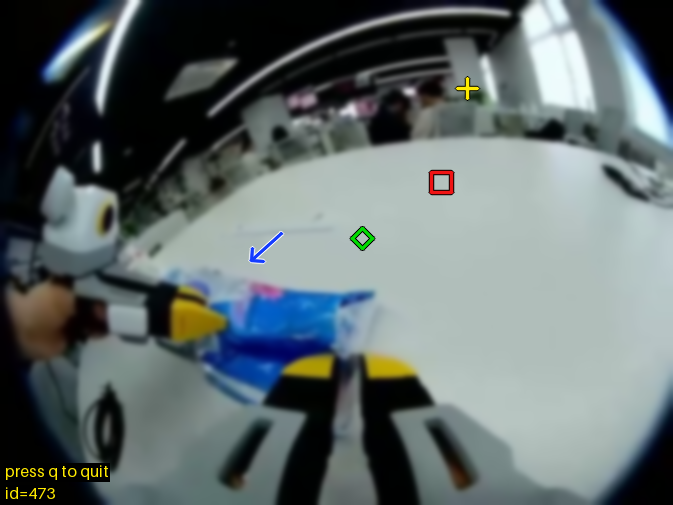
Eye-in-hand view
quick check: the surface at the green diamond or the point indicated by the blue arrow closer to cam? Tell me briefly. The surface at the green diamond is the nearer one.
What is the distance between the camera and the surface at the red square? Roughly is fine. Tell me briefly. Approximately 320 millimeters.
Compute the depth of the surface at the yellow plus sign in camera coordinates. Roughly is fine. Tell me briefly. 3376 millimeters from the camera.
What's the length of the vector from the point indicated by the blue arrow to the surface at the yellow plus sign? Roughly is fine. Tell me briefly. That's roughly 5688 millimeters.
